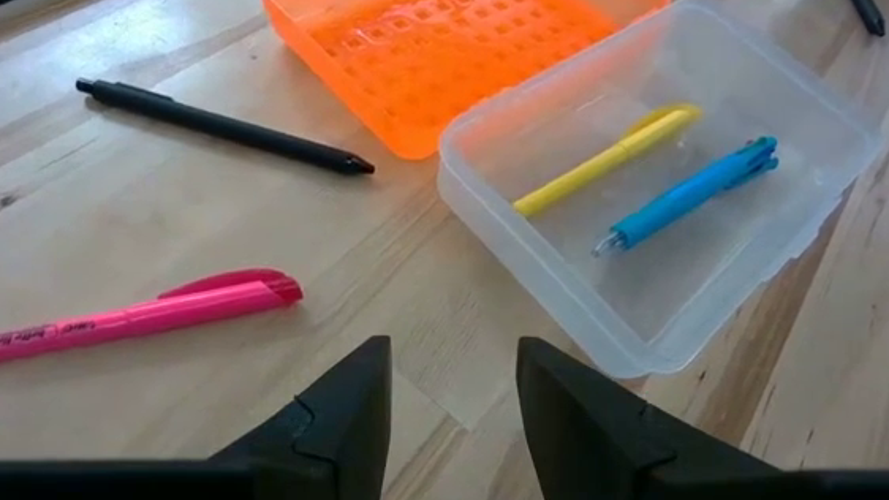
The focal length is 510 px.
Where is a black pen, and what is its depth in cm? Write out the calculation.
Pixel: (222, 127)
Opposite edges: (76, 83), (373, 169)
Apparent size = √((373 - 76)² + (169 - 83)²) = 309 px
Physical size ≈ 14.6 cm
Depth = focal length · physical size / apparent size = 510 · 14.6 / 309 = 24.1 cm
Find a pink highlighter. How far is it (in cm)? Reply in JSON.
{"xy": [97, 328], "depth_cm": 18.3}
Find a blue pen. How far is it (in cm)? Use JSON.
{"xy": [687, 192], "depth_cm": 25.5}
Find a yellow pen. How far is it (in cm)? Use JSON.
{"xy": [606, 154], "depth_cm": 26.3}
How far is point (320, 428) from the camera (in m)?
0.07
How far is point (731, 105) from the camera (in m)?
0.31
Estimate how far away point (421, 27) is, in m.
0.30
